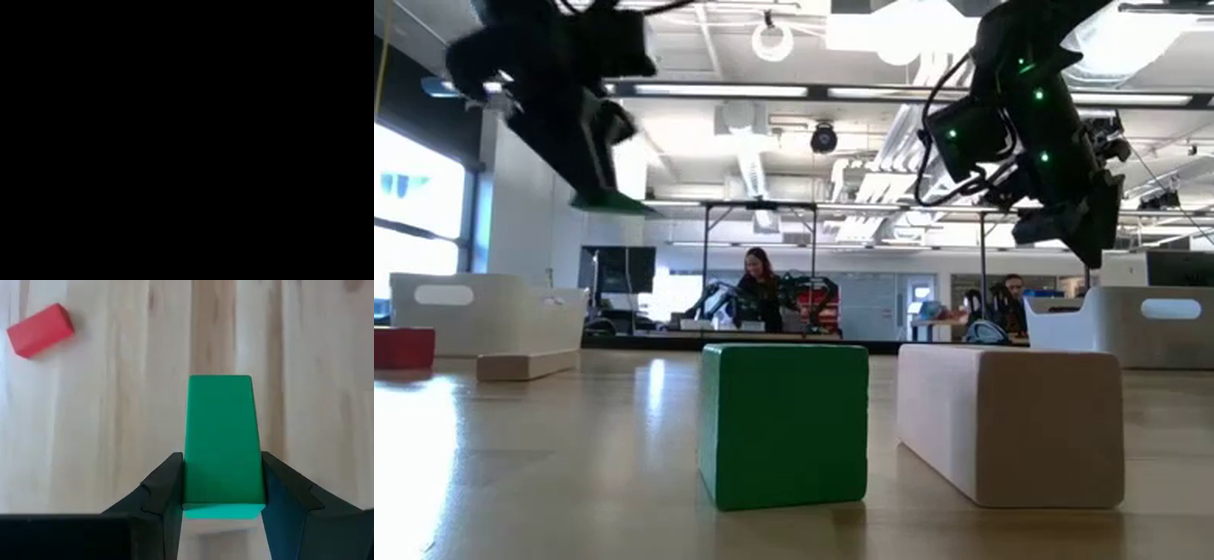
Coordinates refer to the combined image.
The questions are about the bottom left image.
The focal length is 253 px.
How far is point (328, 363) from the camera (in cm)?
22.9
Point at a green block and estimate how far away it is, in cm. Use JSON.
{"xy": [222, 445], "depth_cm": 10.0}
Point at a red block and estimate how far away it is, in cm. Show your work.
Pixel: (40, 330)
Endpoints: (11, 346), (70, 316)
Size in the image = sqrt((70 - 11)^2 + (346 - 316)^2) = 66 px
Actual size: about 6.5 cm
Depth = focal length * actual size / size in the image = 253 * 6.5 / 66 = 24.9 cm
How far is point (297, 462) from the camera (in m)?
0.22
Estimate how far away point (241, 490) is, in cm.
9.0
